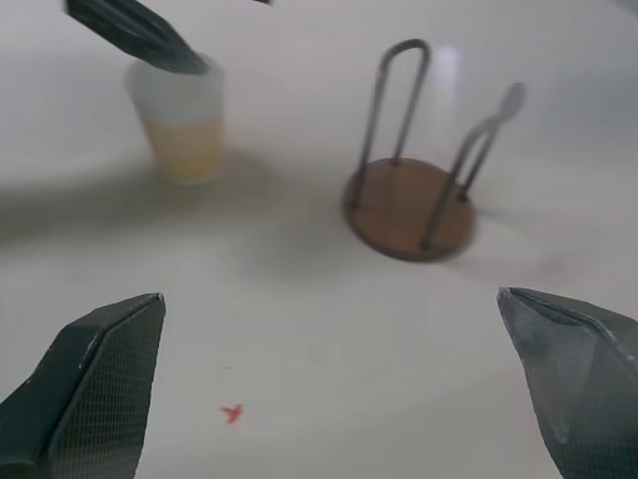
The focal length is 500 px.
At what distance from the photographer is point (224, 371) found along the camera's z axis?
0.996ft

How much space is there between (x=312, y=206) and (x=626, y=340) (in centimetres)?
33.7

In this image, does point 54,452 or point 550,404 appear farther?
point 550,404

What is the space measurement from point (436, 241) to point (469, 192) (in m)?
0.067

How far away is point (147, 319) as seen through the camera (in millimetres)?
89

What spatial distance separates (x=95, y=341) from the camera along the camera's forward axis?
0.070 m

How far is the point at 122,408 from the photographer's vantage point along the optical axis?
7.5cm

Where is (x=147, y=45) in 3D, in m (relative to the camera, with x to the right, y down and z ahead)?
(-0.085, -0.096, 0.244)

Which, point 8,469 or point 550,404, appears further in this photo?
point 550,404

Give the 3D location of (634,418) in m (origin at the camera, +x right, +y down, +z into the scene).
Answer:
(0.042, 0.024, 0.066)

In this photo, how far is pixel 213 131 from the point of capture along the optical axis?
381 mm

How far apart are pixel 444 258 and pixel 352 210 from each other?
8.0 cm

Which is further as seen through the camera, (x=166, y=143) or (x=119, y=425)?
(x=166, y=143)

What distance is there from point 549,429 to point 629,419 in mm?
19

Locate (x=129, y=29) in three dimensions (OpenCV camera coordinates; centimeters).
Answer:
(-9.3, -10.3, 24.1)

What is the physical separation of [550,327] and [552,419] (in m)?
0.015

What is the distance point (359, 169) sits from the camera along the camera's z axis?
0.425 m

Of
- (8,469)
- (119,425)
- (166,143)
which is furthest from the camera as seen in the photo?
(166,143)

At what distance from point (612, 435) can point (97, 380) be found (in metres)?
0.073

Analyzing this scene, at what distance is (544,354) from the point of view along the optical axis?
3.41 inches

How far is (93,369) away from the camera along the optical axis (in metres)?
0.066

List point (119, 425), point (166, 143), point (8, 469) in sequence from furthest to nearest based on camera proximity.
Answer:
1. point (166, 143)
2. point (119, 425)
3. point (8, 469)

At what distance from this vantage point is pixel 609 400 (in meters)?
0.071
